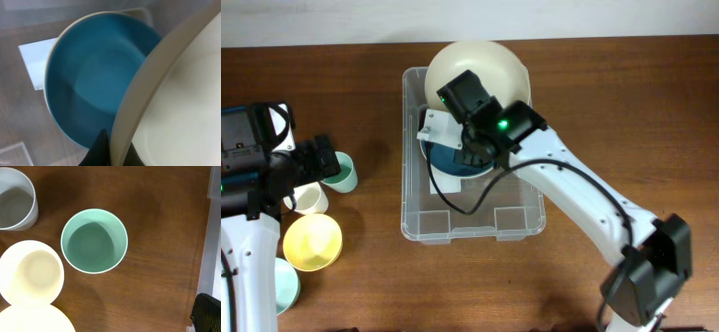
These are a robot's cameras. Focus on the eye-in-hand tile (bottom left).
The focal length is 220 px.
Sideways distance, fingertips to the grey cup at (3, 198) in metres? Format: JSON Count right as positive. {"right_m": -0.131}
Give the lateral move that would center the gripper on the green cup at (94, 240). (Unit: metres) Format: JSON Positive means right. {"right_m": 0.005}
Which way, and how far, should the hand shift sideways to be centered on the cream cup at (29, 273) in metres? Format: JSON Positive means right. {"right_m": -0.091}
